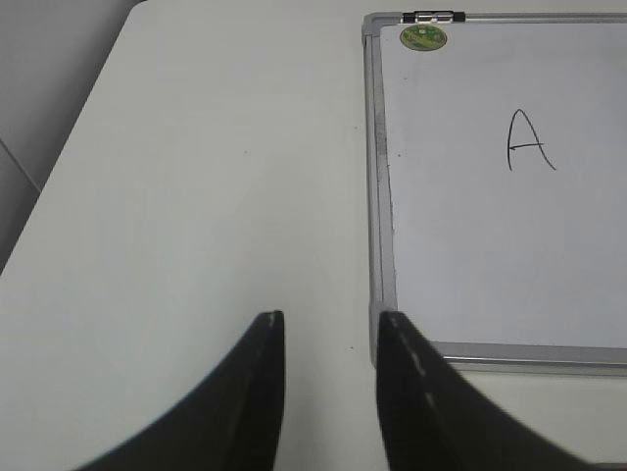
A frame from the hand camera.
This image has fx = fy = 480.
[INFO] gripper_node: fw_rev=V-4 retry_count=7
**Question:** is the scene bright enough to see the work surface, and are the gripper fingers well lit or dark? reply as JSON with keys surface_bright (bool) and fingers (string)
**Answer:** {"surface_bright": true, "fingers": "dark"}

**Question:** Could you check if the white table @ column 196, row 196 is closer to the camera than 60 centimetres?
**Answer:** yes

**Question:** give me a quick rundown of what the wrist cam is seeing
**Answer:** A whiteboard with a grey frame lies on a plain white surface, on the right side of the view. It has a handwritten letter A on it and an oval sticker near its top edge. Two dark gripper fingers point up from the bottom of the image.

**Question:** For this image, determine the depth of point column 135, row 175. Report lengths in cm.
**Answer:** ~42.3 centimetres

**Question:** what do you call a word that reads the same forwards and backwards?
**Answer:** It's called a palindrome.

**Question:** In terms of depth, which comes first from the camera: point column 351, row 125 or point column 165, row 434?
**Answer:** point column 165, row 434

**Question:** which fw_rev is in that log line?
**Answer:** V-4

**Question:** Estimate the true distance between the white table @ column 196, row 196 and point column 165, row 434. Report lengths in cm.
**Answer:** ~35.3 centimetres

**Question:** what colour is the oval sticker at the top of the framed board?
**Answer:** The oval sticker is green.

